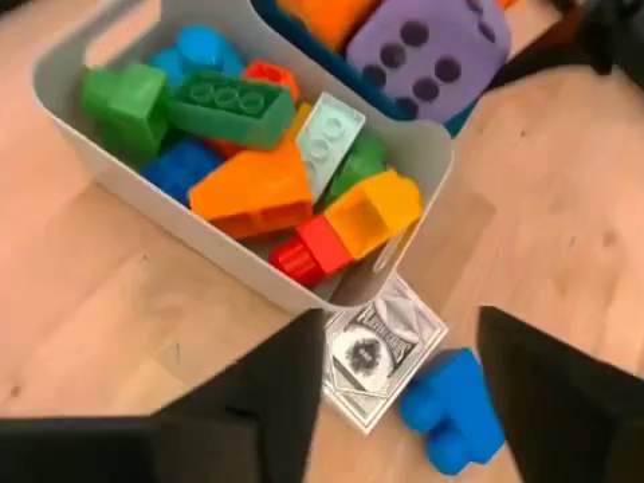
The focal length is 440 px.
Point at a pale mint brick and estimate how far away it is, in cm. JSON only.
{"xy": [329, 134], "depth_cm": 27.4}
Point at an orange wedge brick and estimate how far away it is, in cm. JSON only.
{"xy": [254, 189], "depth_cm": 22.8}
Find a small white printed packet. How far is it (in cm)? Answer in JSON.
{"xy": [374, 352], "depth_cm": 27.7}
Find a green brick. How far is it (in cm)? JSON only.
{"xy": [227, 108], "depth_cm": 22.6}
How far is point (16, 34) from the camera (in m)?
0.270
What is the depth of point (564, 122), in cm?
43.9
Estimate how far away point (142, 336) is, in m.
0.248
